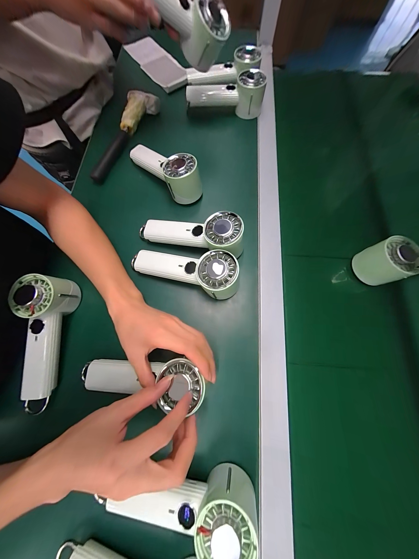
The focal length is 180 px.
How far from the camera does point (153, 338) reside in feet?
0.725

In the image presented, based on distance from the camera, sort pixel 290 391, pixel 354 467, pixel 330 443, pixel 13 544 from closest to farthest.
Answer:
pixel 13 544
pixel 354 467
pixel 330 443
pixel 290 391

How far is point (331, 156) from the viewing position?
3.460ft

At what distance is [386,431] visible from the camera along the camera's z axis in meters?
0.529

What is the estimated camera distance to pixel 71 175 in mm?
479

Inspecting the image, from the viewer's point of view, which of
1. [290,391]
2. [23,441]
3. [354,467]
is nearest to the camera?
[23,441]

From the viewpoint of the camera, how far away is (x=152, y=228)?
326 mm

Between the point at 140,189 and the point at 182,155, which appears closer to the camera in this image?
the point at 182,155

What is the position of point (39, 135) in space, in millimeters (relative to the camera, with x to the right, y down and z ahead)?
(-369, -312, 393)

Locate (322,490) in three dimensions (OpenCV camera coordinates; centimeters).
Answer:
(32.4, 60.4, 51.8)

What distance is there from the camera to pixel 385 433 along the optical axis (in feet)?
1.736

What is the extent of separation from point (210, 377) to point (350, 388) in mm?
669

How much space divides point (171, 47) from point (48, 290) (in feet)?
2.097

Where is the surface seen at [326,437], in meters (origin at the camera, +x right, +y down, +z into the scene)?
(0.377, 0.508, 0.583)

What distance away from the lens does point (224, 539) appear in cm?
17.4

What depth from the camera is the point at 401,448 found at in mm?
501

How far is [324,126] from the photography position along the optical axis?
0.829 meters

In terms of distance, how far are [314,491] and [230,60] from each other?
3.773ft

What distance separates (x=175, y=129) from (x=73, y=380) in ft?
2.041

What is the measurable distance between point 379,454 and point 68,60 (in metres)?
1.159

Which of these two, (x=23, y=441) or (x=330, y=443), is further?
(x=330, y=443)

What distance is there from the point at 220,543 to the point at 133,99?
2.360 ft

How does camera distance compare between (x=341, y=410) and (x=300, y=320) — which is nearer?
(x=300, y=320)
